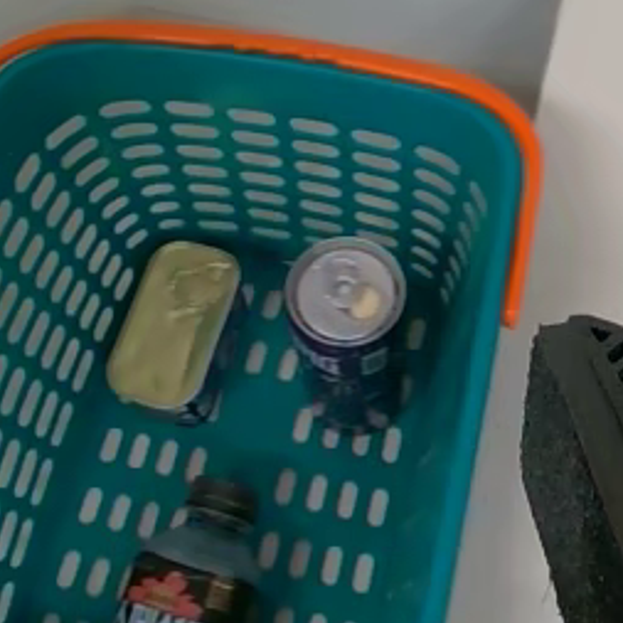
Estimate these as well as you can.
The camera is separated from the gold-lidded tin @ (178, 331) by 55.3 cm.
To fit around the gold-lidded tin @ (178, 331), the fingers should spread 6.3 cm.
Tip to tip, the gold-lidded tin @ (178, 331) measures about 10.2 cm.
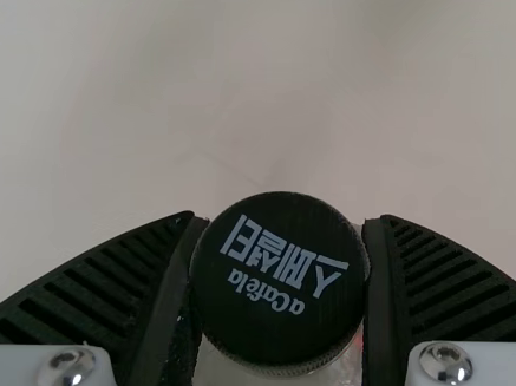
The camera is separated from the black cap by 9.8 cm.
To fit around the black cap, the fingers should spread 3.6 cm.
